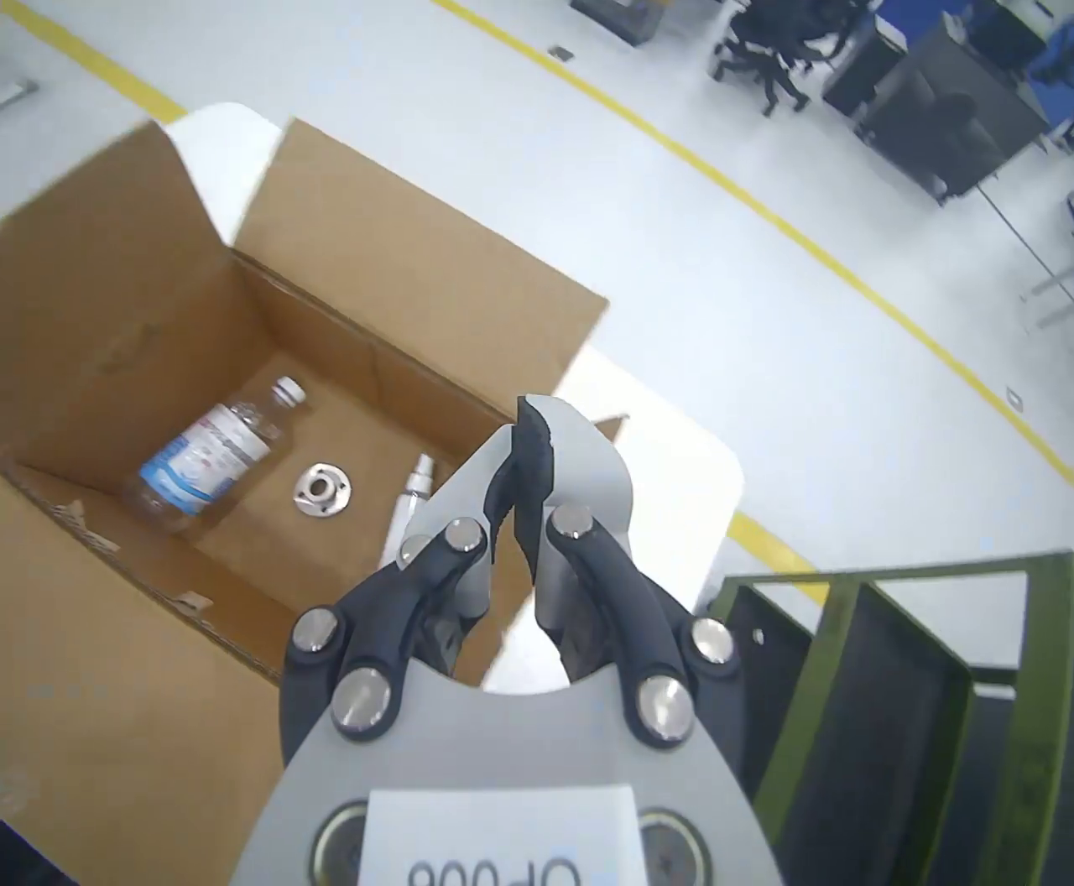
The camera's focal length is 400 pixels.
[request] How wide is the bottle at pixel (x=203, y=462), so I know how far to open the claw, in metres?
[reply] 0.064 metres
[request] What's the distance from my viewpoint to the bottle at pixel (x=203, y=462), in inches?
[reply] 14.1 inches
